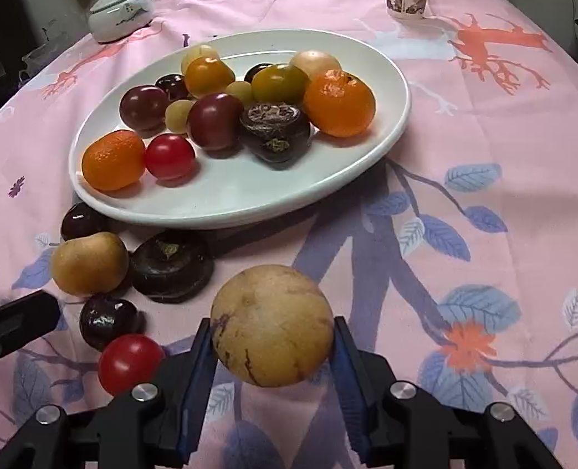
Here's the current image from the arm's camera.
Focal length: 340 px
Estimate the distance from the camera to the white plate at x=351, y=168. Round it.
Answer: 16 centimeters.
Is the speckled tan fruit at x=272, y=325 nearer the camera than the tablecloth at x=528, y=189, or is it the reverse?
Answer: The speckled tan fruit.
Which of the spot at x=171, y=210 and the spot at x=303, y=447 is at the greater distance from the camera?
Answer: The spot at x=171, y=210.
